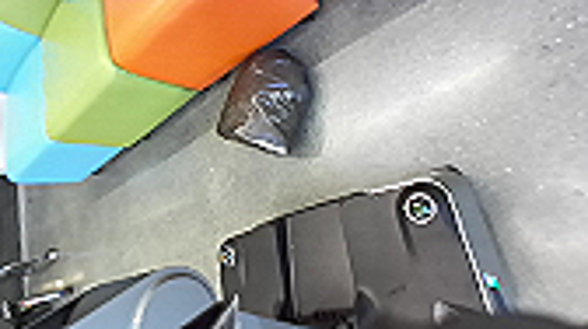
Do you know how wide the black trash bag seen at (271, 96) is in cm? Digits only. 21.9
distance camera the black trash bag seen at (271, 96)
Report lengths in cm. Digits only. 95.5
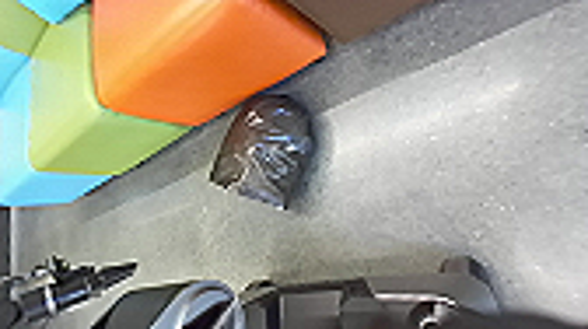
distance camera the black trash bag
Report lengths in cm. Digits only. 85.7
